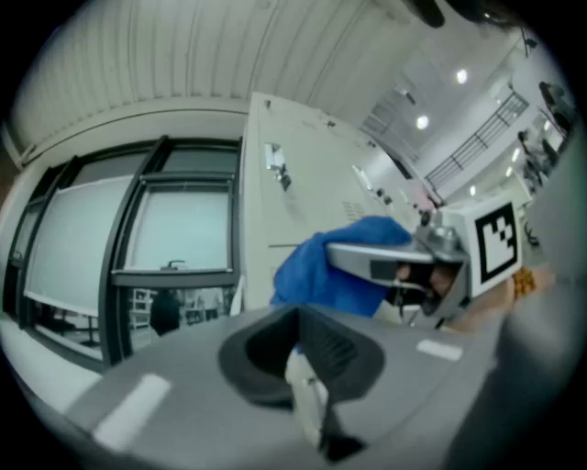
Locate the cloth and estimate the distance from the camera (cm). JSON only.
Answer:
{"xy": [320, 266], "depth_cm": 14.1}

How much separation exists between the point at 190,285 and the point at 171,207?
0.648 m

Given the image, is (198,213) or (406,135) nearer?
(198,213)

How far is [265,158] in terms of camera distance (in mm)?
275

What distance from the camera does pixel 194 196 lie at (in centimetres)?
97.6

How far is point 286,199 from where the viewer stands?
0.240 meters

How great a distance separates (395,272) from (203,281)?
90.1cm

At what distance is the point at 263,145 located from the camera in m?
0.296

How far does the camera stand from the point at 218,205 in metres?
1.020

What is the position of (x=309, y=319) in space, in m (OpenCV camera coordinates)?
(0.011, 0.061, 0.089)

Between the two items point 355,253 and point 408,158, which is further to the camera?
point 408,158

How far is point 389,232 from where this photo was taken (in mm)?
127

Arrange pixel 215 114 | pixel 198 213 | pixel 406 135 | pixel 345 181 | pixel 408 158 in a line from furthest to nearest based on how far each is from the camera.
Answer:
pixel 408 158, pixel 406 135, pixel 215 114, pixel 198 213, pixel 345 181

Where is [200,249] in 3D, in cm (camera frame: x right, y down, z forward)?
(-63.0, 9.9, 82.0)

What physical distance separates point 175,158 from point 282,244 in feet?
6.093

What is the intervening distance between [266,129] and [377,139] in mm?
5422

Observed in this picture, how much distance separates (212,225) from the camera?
927 millimetres

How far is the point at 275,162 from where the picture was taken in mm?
279
